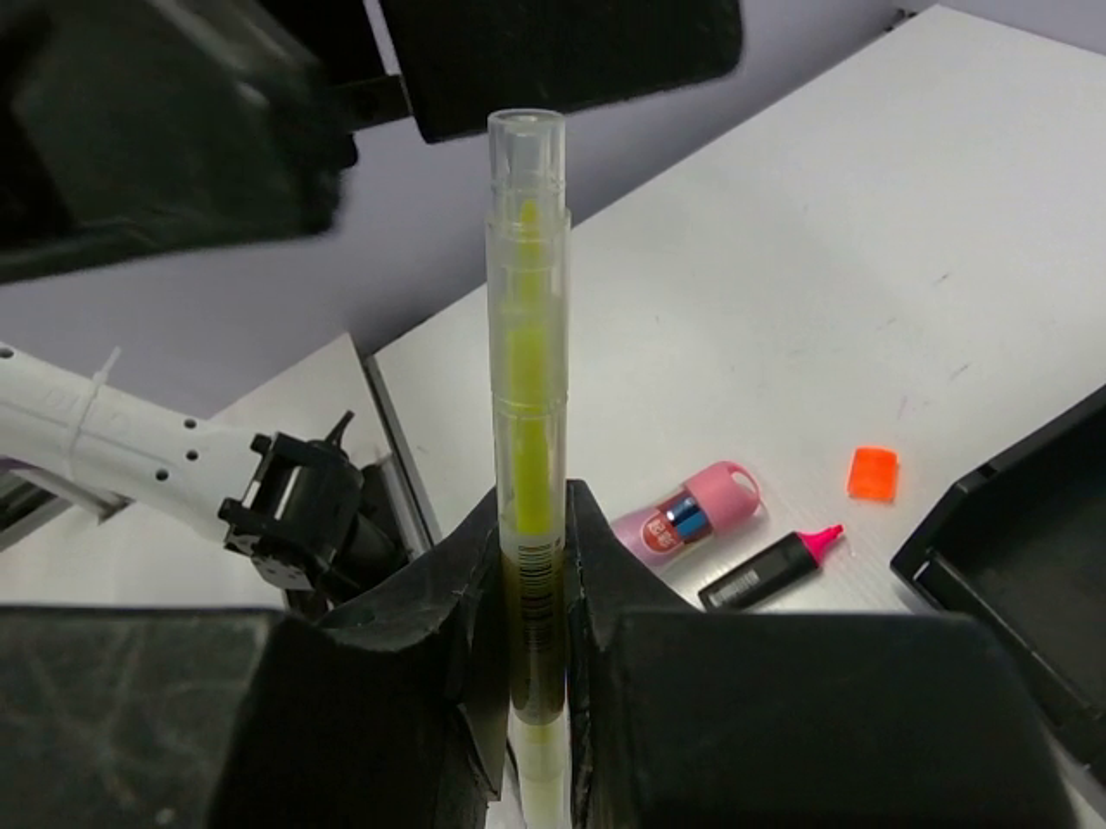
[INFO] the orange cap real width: 2.7 cm.
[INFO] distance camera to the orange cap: 43.1 cm.
